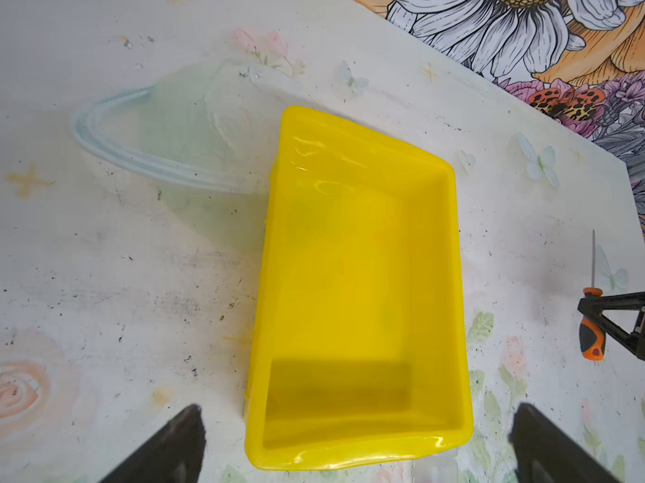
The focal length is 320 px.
- Euclidean distance to the screwdriver at (591, 332) from fingertips: 373 mm.
- fingers to the yellow bin at (360, 394) forward along the approach axis: 143 mm.
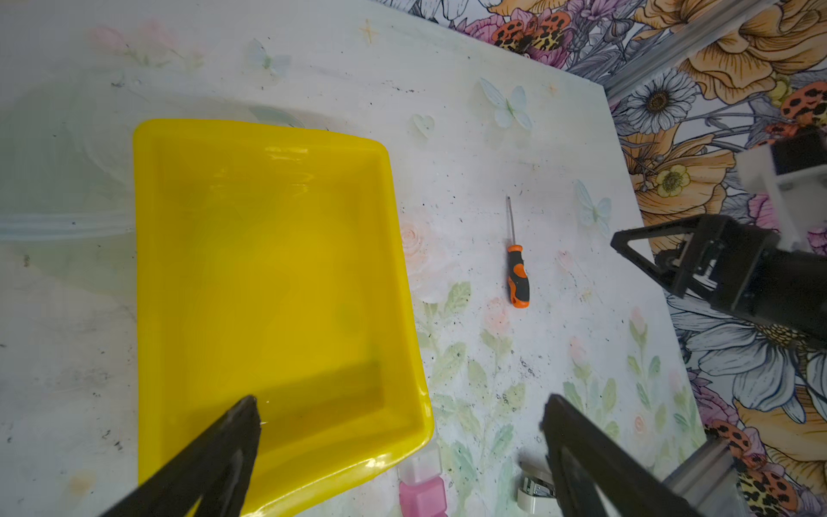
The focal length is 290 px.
- Euclidean distance to the yellow bin at (274, 295) from fingertips: 206 mm.
- fingers to the screwdriver at (518, 278) forward along the approach axis: 261 mm.
